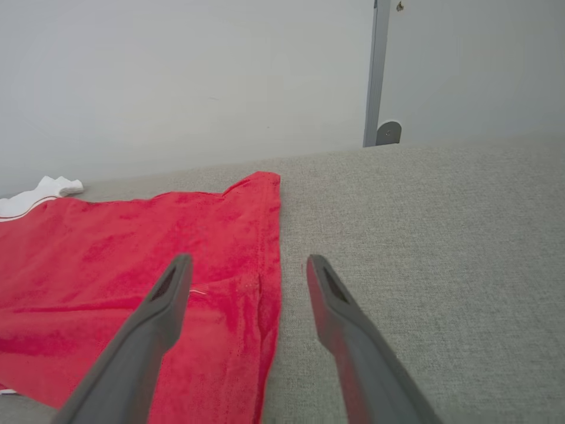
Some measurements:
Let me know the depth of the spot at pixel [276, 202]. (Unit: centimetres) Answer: roughly 25.0 centimetres
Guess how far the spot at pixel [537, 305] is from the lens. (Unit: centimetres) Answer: roughly 17.6 centimetres
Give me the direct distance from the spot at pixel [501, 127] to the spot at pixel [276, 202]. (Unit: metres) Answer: roughly 0.550 metres
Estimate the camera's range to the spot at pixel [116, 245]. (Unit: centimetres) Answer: roughly 23.8 centimetres
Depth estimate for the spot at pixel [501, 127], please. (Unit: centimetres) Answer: roughly 58.7 centimetres
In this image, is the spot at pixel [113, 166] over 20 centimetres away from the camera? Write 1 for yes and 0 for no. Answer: 1
